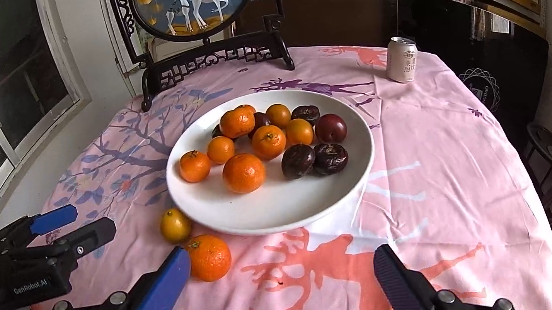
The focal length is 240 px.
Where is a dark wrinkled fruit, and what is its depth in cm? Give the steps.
Location: (298, 159)
Opposite edges: (298, 144), (298, 178)
Apparent size = 178 - 144 = 34 px
Real size ~ 3.8 cm
Distance from the camera = focal length * real size / apparent size = 240 * 3.8 / 34 = 26.8 cm
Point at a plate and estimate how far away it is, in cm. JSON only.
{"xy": [283, 204], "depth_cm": 24.9}
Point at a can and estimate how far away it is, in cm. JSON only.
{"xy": [401, 49], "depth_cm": 37.2}
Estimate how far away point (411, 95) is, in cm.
36.1
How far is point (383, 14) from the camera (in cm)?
85.0
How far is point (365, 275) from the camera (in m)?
0.19
